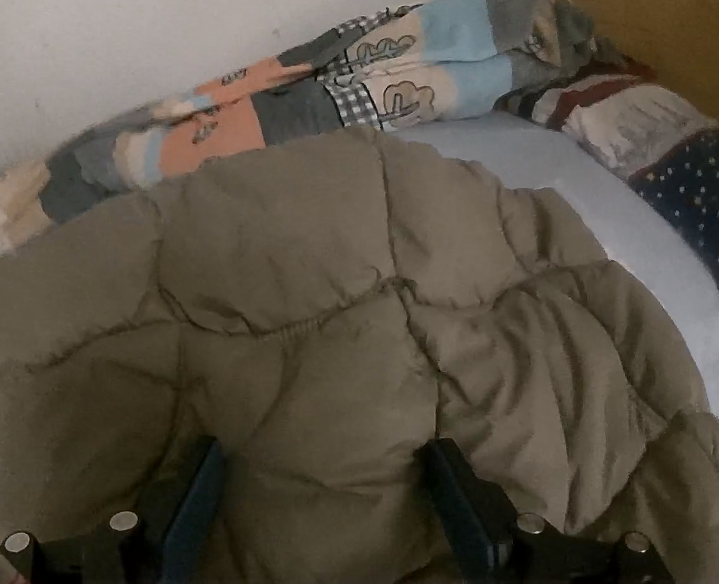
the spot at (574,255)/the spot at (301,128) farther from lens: spot at (301,128)
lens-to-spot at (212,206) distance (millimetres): 152
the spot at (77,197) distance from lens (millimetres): 567
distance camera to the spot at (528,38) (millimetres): 508
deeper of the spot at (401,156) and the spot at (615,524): spot at (401,156)
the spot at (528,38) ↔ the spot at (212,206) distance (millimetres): 634
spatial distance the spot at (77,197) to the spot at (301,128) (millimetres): 431
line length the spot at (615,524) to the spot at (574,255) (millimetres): 130
